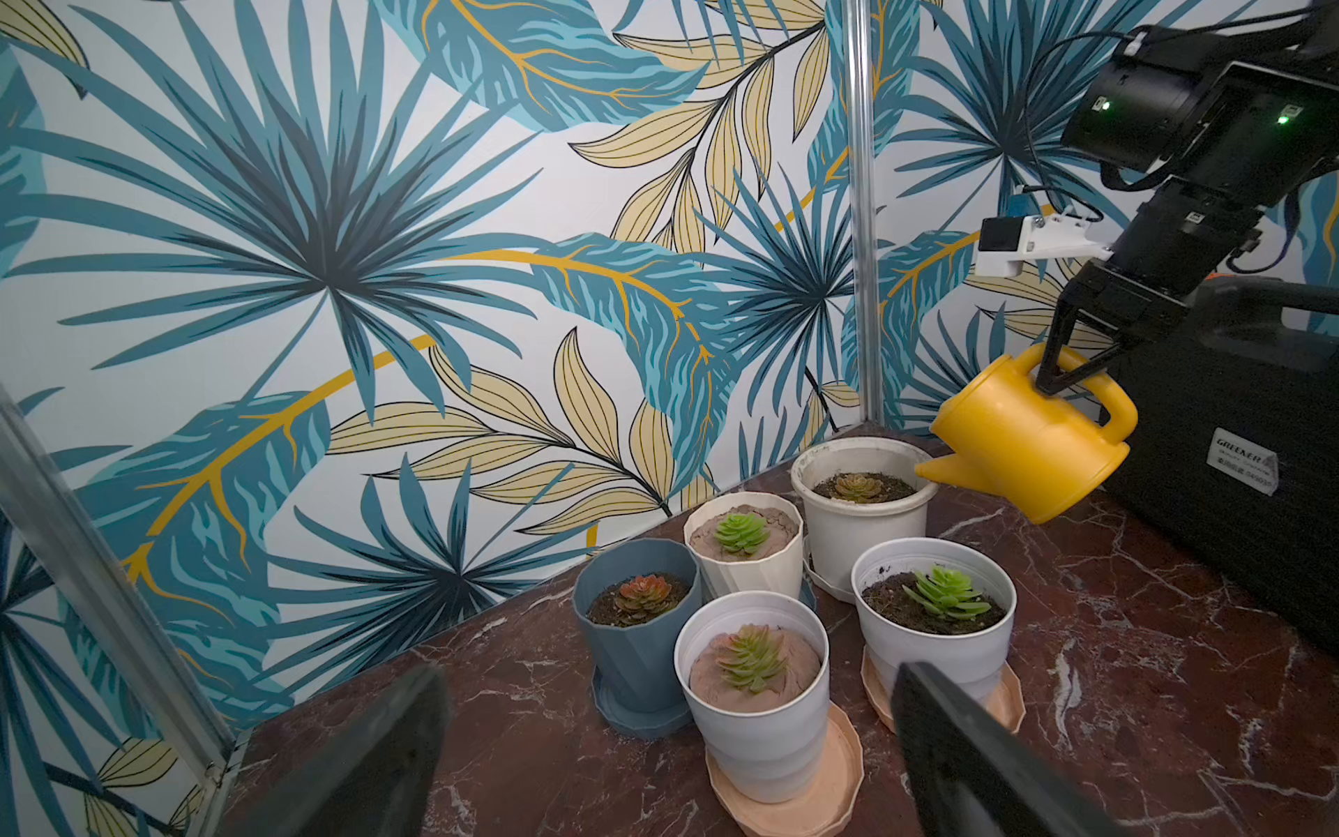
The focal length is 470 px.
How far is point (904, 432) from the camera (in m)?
1.029
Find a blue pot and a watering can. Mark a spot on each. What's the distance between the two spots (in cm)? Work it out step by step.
Blue pot: at (634, 652), depth ~ 44.0 cm
Watering can: at (1034, 455), depth ~ 40.1 cm
Offset in the image plane ~ 38.7 cm
Depth offset = 44.0 - 40.1 = 3.9 cm
Distance = sqrt(offset in the image plane**2 + depth offset**2) = sqrt(38.7**2 + 3.9**2) = 38.9 cm
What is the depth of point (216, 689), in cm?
57.6
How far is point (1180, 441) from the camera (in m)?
0.539
